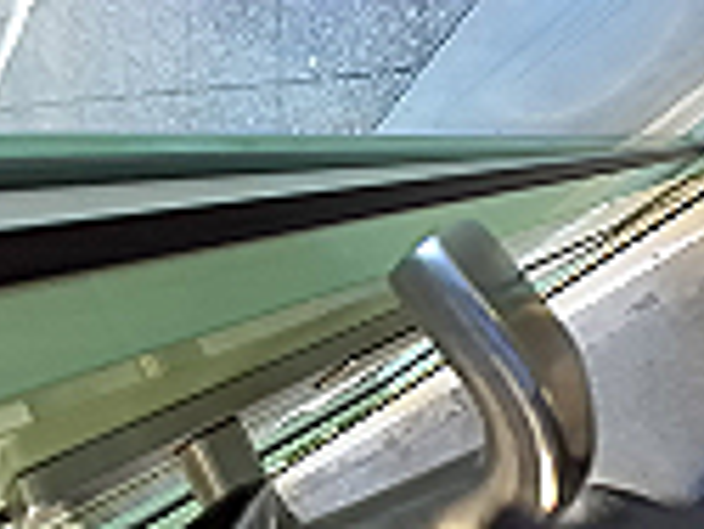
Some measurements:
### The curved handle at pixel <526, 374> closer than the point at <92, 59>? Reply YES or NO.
YES.

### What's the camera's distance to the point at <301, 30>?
113cm.

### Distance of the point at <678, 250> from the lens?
100cm.

